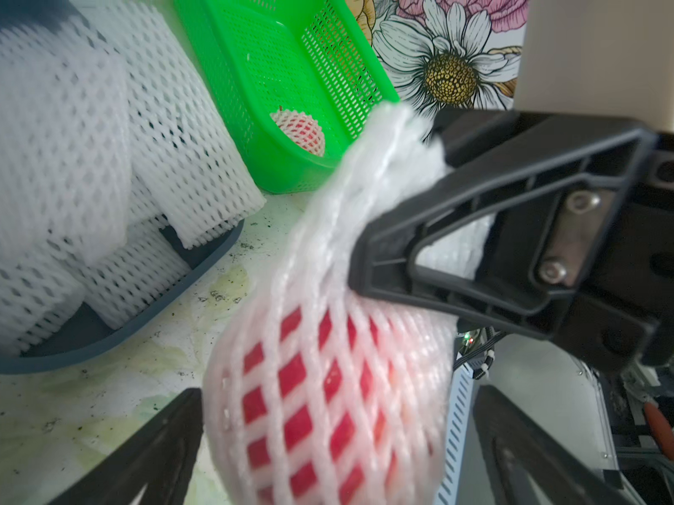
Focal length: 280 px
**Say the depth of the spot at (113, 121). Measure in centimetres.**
14.8 centimetres.

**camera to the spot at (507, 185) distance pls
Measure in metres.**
0.080 metres.

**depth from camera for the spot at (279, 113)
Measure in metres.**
0.286 metres.

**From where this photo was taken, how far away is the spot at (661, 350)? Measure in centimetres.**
8.7 centimetres.

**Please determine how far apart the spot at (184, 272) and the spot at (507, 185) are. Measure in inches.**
8.2 inches.

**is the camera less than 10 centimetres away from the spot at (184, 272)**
No.

